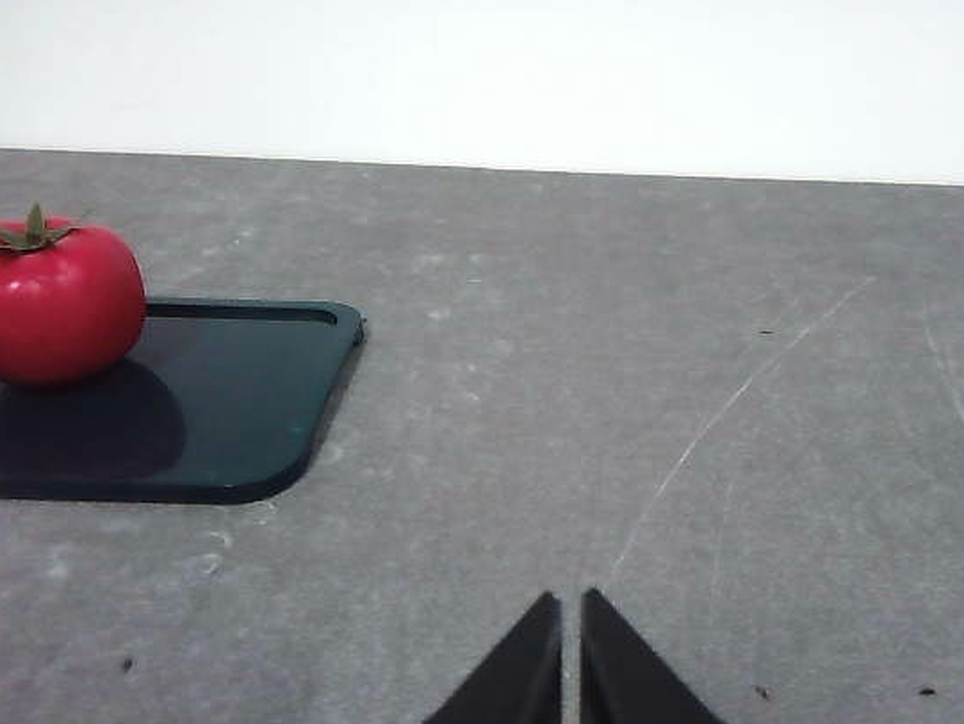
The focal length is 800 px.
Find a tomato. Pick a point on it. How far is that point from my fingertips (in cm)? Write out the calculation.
Where the fingertips would meet: pixel (573, 618), depth ~ 12.3 cm
Tomato: pixel (59, 304), depth ~ 33.3 cm
Forward = object depth - fingertip depth = 33.3 - 12.3 = 21.0 cm
Right of the fingertips ~ -21.0 cm
Down from the fingertips ~ -8.0 cm
Straight-line distance = sqrt(forward**2 + right**2 + down**2) = sqrt(21.0**2 + (-21.0)**2 + (-8.0)**2) = 30.8 cm
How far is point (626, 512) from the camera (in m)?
0.319
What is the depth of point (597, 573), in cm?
29.0
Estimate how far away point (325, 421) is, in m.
0.361
